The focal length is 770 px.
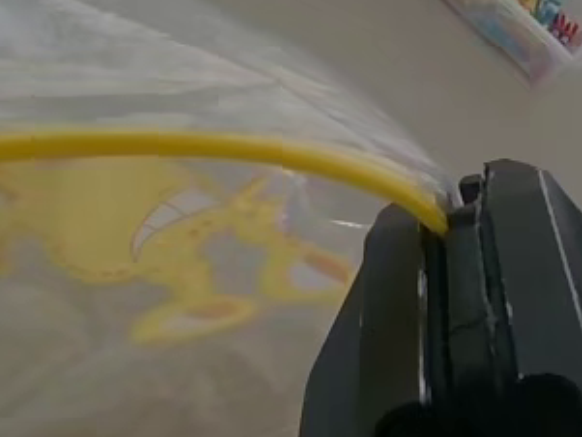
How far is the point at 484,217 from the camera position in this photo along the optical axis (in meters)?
0.079

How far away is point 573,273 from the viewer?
68 millimetres

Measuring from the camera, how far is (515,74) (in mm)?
341

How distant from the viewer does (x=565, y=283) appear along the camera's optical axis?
0.067m

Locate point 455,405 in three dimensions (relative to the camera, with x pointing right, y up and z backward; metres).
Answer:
(0.015, -0.016, -0.067)

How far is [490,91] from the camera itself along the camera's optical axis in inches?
12.62

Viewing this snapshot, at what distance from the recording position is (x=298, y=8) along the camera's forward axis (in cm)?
28.3

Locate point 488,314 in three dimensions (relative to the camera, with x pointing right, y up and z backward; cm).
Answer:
(1.8, -0.9, -7.0)

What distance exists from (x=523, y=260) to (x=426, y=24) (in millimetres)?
275

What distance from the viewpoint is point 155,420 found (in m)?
0.152

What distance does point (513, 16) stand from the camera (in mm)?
330

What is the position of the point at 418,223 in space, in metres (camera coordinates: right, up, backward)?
(0.014, -0.001, -0.084)

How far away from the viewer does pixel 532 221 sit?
0.074m
